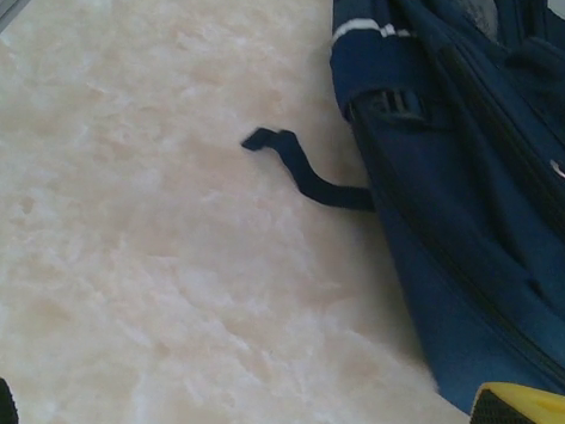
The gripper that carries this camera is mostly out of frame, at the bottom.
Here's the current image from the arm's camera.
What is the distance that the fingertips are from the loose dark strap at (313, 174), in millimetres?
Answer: 318 millimetres.
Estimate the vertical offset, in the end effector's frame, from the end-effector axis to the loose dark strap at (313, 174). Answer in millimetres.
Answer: 58 millimetres down.
